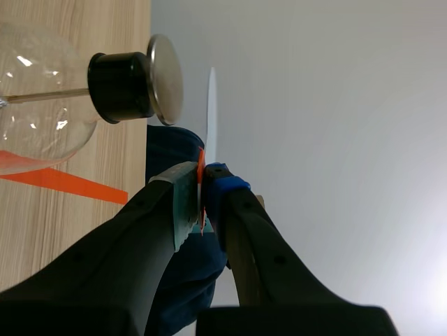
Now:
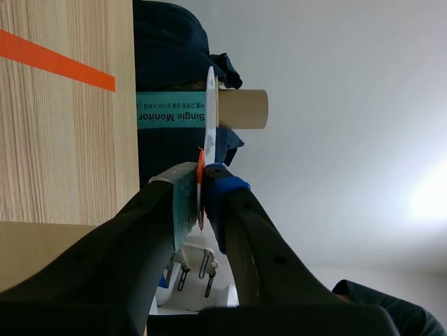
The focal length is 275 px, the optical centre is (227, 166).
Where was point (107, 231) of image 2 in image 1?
on the gripper
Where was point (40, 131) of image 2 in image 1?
[62, 246]
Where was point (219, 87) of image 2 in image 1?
hidden
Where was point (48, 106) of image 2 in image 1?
[72, 223]
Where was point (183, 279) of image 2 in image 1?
out of view
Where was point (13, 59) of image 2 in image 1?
[52, 188]
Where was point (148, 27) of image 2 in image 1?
[158, 148]
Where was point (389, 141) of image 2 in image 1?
[391, 234]
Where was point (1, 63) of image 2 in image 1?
[43, 192]
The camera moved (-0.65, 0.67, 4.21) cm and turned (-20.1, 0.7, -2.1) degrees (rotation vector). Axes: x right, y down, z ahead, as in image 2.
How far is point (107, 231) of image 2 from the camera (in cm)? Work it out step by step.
Match in image 1: it moves with the camera, so can't triangulate
Depth ≈ 7.2 cm
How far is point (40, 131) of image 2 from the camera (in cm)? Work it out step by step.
Match in image 1: (62, 246)
Lens distortion: small
Without the rotation = (62, 246) rotated by (20.1, -0.7, 2.1) degrees = (62, 142)
Disparity in x = 62 - 40 = 22 px
Pixels from centre = 62 - 227 = -165 px
Depth = (focal length * move right - pixels from centre * move ahead) / disparity = (275 * (-0.65) - (-165) * 4.21) / 22 = (-178.75 - (-694.65)) / 22 = 515.9 / 22 = 23.4 cm
